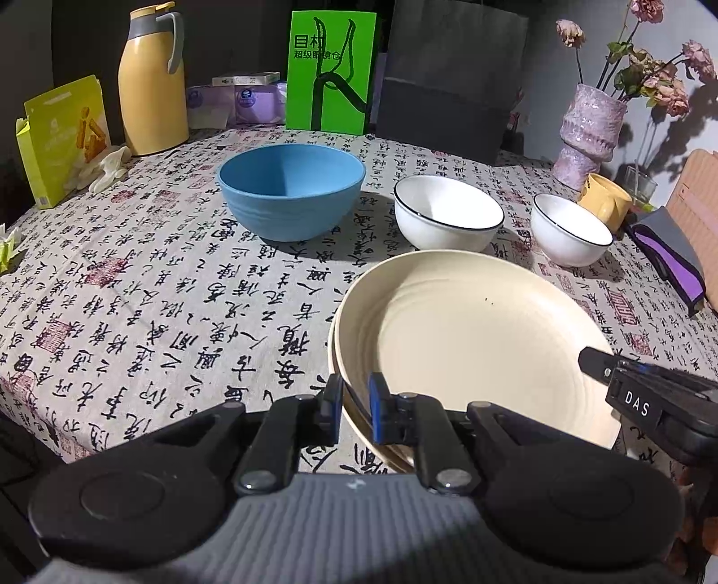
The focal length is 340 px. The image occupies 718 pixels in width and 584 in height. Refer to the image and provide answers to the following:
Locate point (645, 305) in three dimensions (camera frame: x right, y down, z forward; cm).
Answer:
(39.7, 0.9, 33.5)

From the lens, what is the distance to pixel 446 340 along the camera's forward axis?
23.2cm

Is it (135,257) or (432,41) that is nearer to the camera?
(135,257)

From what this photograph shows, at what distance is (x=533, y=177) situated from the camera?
61.7 centimetres

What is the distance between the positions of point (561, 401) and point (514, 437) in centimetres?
15.7

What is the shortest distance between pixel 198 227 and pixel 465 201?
1.019ft

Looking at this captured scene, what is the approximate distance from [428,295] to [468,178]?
0.377 meters

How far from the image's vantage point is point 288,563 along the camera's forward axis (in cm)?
3.8

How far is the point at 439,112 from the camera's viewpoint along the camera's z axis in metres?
0.574

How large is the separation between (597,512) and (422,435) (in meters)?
0.048

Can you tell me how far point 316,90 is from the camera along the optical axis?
59.7cm

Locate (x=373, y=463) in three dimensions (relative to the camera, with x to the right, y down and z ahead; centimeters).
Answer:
(0.9, 10.0, 18.7)

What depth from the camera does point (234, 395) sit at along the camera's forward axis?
0.695ft

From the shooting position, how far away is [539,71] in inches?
57.48

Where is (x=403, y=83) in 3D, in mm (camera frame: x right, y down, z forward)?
(90, -424, 559)

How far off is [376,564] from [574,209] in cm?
48.6

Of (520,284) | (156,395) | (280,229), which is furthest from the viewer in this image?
(280,229)

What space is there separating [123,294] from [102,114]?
0.507m

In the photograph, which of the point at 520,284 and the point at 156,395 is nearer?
the point at 156,395

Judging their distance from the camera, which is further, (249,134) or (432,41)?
(249,134)

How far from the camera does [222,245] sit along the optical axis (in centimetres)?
33.1

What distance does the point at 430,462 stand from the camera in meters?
0.066

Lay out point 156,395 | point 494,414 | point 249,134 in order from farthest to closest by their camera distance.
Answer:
1. point 249,134
2. point 156,395
3. point 494,414
